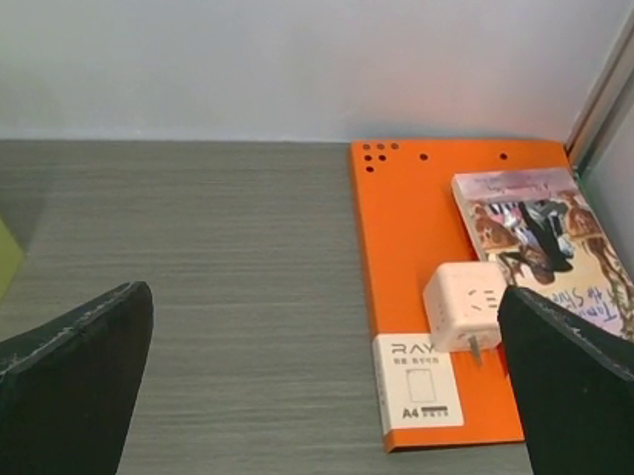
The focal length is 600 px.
Operator: Of the illustrated paper booklet and the orange folder, how many sit further left in the photo than the orange folder: one or none? Return JSON.
Robot: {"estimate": "none"}
Operator: After rotating the image 360 degrees, does the orange folder appear to the left of the illustrated paper booklet? Return JSON.
Robot: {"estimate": "yes"}
Operator: To find the white cube-shaped plug adapter in a copy of this photo flipped top-to-bottom, should you look on the left or right? Return JSON.
Robot: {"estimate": "right"}
Operator: Would the white cube-shaped plug adapter have to move leftward in the picture to reach its centre? Return JSON.
Robot: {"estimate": "yes"}
